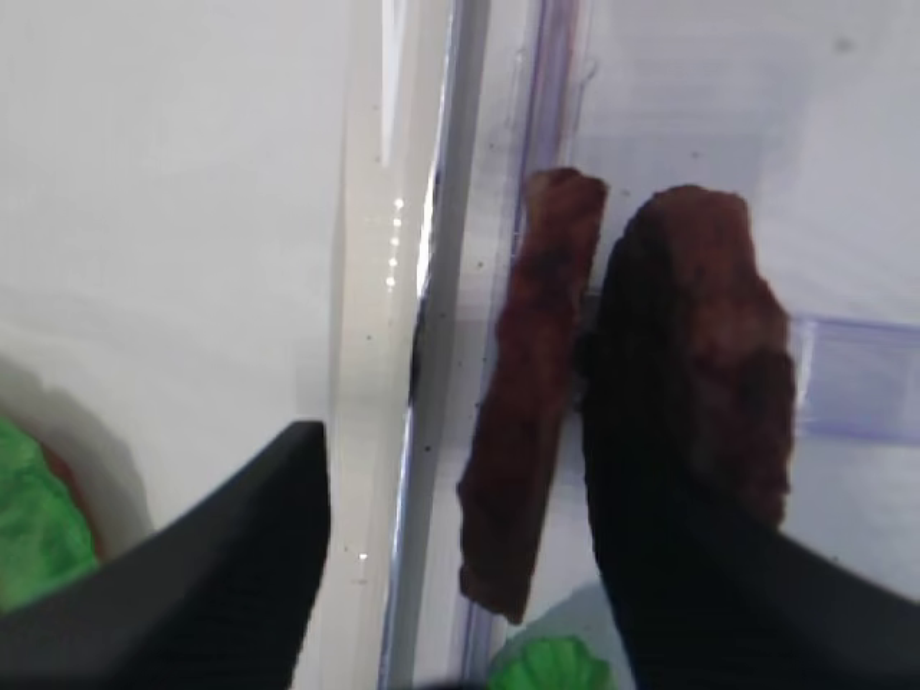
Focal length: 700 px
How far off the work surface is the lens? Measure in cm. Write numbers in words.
nineteen centimetres
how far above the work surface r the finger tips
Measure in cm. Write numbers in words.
eight centimetres
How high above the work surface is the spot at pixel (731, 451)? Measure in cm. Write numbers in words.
ten centimetres
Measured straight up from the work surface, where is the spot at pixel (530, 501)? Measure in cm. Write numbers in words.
nine centimetres
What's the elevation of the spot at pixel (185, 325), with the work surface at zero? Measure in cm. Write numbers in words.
zero centimetres
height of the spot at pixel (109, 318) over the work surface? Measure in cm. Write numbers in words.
zero centimetres
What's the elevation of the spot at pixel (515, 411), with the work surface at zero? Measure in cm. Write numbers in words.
nine centimetres
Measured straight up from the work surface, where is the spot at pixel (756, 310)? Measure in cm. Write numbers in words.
nine centimetres
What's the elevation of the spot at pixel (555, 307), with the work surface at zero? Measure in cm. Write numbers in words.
nine centimetres
